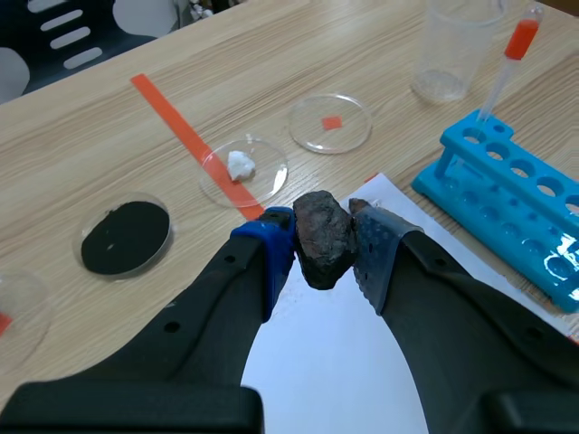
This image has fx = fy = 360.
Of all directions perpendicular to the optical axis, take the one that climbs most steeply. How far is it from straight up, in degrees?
About 56°
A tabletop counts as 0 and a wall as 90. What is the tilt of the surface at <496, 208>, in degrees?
About 12°
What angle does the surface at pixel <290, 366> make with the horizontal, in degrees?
About 1°
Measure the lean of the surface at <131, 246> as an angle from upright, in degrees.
About 86°
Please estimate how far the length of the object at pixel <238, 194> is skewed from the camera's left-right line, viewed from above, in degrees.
About 53°
